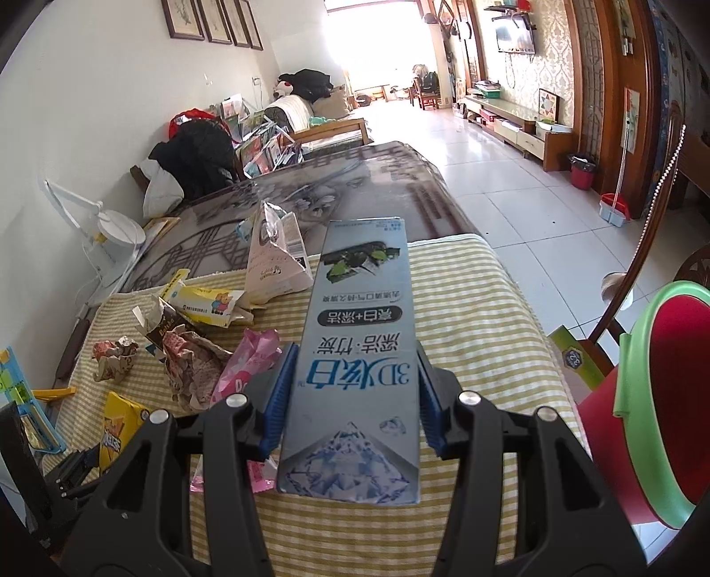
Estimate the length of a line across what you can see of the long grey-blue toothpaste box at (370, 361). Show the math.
Real size ≈ 4.7 cm
Endpoints: (297, 361), (418, 361)
Size in pixels = 418 - 297 = 121 px
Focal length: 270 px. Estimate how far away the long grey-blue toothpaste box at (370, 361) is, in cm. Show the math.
Distance = focal length · real size / size in pixels = 270 · 4.7 / 121 = 10.5 cm
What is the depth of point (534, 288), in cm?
108.2
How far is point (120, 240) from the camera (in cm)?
48.7
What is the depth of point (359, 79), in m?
3.897
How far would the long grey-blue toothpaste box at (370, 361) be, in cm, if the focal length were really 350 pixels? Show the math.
Distance = focal length · real size / size in pixels = 350 · 4.7 / 121 = 13.6 cm
